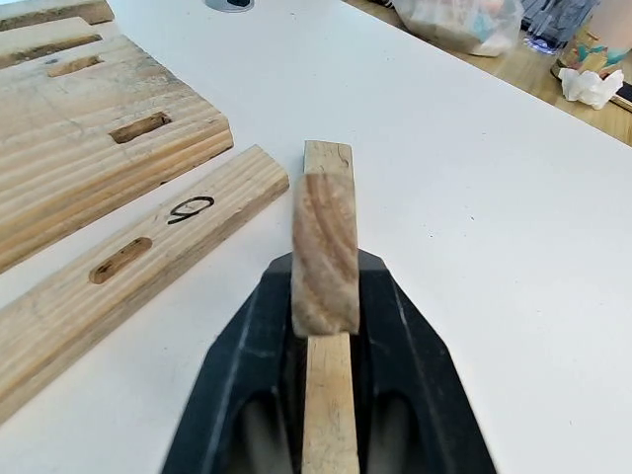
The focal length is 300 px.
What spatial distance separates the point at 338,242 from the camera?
0.219 ft

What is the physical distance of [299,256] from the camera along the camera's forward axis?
0.219ft

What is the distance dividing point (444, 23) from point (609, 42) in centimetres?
21.0

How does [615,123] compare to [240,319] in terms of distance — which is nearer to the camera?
[240,319]

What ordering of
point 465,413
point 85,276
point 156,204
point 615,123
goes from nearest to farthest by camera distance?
point 465,413 → point 85,276 → point 156,204 → point 615,123

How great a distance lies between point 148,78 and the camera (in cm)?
21.5

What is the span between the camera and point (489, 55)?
0.41m

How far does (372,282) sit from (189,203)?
0.14m

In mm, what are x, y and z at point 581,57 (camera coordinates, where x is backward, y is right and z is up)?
(-390, 345, 252)

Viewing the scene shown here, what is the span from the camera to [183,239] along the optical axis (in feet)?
0.52

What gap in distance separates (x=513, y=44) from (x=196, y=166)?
1.616 ft

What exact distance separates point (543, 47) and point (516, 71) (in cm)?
11.8

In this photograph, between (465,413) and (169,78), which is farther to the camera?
(169,78)

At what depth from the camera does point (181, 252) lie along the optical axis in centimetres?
15.4

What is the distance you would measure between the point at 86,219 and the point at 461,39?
472 mm

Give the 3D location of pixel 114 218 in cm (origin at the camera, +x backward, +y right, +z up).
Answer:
(-17.4, -12.0, 1.6)

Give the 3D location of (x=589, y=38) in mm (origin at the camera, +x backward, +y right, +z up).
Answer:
(-384, 353, 276)

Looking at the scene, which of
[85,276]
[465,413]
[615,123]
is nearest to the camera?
[465,413]

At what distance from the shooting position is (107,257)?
0.15 meters

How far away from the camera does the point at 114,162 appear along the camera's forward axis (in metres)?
0.17

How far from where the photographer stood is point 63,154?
166 millimetres
